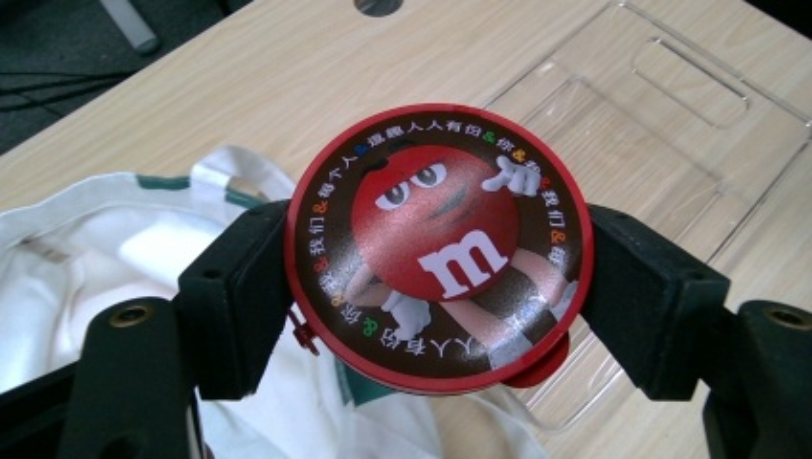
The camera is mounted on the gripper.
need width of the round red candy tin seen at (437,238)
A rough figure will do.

7 centimeters.

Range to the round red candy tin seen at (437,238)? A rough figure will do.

9 centimeters.

